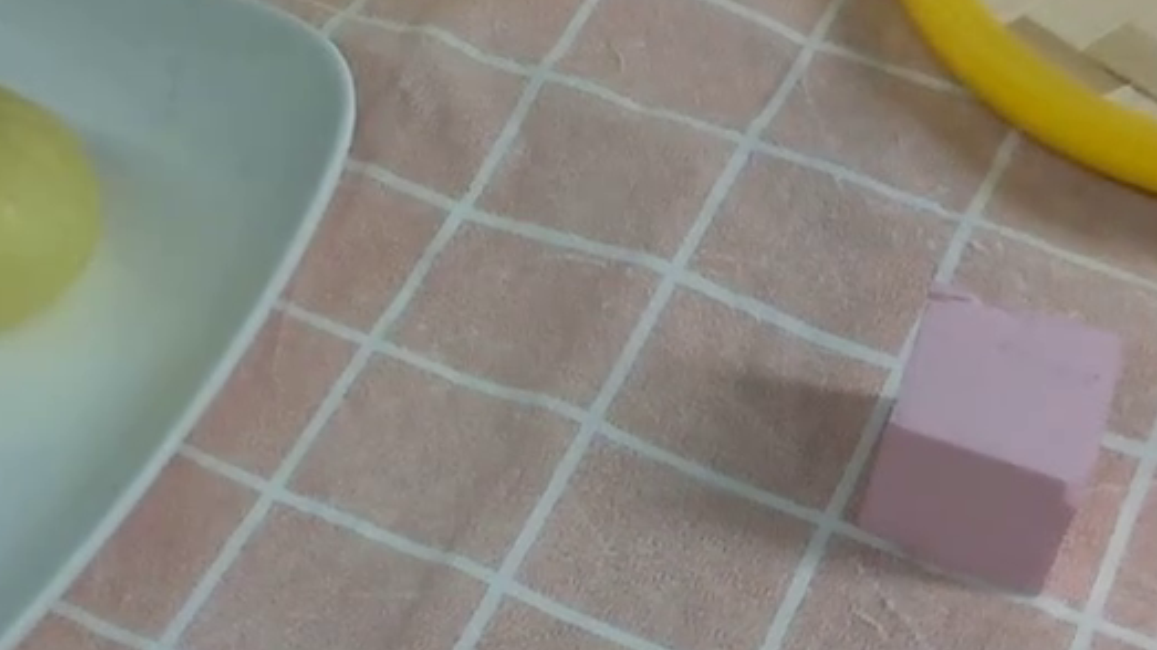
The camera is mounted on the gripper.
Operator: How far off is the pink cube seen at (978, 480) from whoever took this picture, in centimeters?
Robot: Approx. 34 cm.
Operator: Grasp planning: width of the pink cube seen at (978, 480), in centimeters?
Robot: Approx. 3 cm.
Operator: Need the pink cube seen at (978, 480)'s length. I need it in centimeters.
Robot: Approx. 5 cm.
